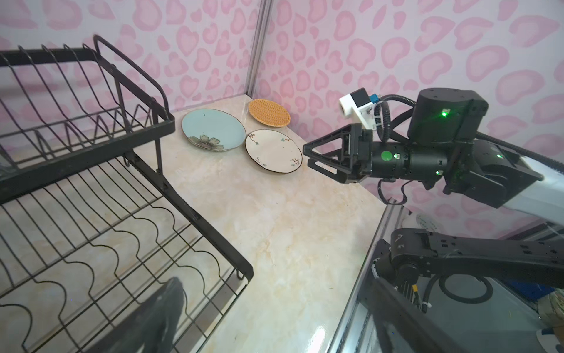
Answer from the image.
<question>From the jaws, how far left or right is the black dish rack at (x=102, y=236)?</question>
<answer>The TCP must translate sideways to align with the black dish rack, by 31 cm to the left.</answer>
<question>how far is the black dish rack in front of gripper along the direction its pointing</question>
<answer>The approach-axis offset between the TCP and the black dish rack is 22 cm.</answer>
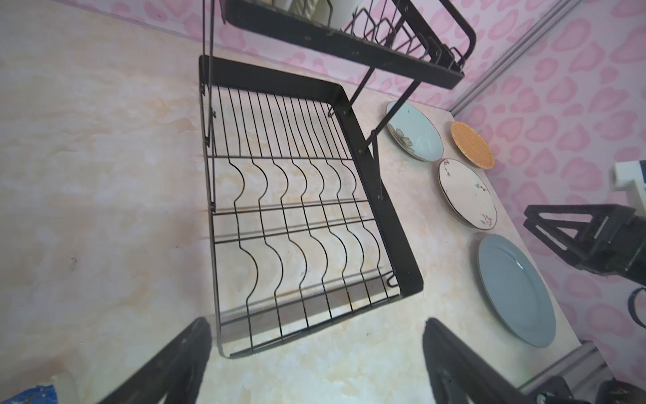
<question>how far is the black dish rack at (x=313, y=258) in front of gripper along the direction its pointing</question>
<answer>The approach-axis offset between the TCP and the black dish rack at (x=313, y=258) is 22 cm.</answer>
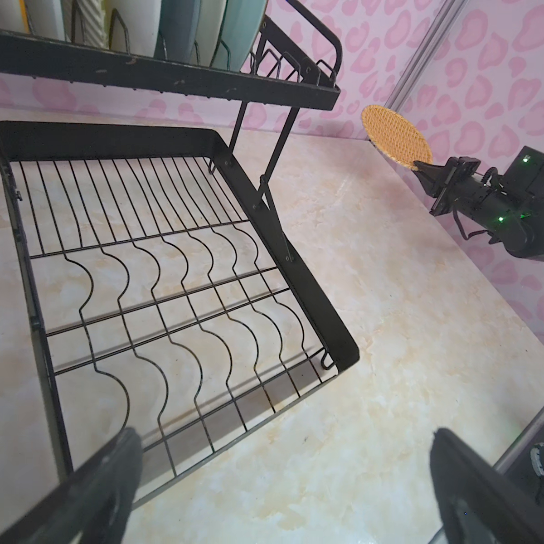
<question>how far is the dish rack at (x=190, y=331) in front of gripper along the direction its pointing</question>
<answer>The approach-axis offset between the TCP and the dish rack is 23 cm.</answer>
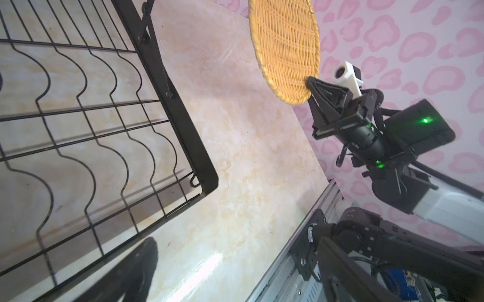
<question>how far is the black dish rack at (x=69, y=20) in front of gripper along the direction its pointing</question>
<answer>The approach-axis offset between the TCP and the black dish rack is 25 cm.</answer>
